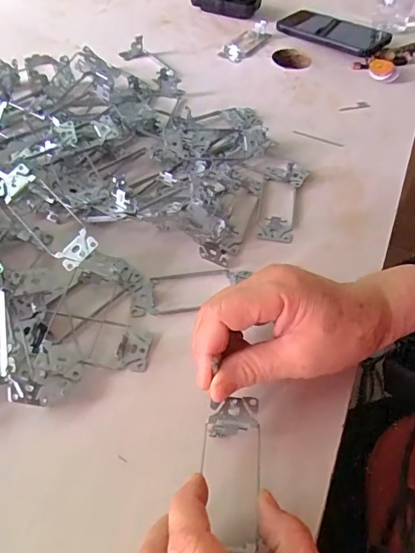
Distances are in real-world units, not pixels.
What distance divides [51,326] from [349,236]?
0.278 meters

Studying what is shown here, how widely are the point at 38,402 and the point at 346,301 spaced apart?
0.714 feet

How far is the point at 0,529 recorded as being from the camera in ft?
0.848

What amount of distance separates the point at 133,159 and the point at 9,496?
0.318 meters

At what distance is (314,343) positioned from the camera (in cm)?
26.0

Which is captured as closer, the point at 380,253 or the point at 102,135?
the point at 380,253

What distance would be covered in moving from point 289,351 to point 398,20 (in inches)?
24.31

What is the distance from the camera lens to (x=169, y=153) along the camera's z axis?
44.0cm

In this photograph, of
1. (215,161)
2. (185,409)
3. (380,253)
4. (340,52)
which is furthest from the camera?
(340,52)

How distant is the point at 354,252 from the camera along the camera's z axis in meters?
0.400

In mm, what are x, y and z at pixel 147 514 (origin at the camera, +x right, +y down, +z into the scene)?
(-37, 149, 272)

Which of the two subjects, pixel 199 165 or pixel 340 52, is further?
pixel 340 52

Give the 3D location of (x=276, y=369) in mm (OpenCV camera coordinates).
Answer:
(43, 58, 264)

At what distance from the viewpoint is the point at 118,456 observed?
0.289 metres

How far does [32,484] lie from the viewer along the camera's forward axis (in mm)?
274

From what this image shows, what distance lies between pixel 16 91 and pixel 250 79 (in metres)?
0.295

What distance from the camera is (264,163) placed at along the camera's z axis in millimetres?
462

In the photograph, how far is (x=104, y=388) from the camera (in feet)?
1.033

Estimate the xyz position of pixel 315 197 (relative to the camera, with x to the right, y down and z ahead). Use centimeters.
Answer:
(11.1, -8.1, 43.5)

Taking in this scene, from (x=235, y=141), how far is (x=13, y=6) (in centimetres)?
45.1

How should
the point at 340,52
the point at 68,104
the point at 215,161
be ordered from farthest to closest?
1. the point at 340,52
2. the point at 68,104
3. the point at 215,161

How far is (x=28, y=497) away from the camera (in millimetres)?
270

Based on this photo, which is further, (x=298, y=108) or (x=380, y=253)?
(x=298, y=108)
